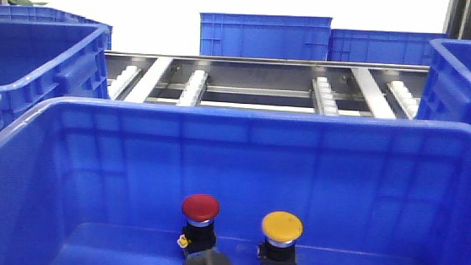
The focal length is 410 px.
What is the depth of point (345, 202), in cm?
43.0
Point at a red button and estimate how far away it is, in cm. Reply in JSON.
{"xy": [199, 208], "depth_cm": 40.8}
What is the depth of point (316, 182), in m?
0.42
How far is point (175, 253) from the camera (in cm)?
45.7
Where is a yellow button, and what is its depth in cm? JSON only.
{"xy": [282, 225], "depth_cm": 38.6}
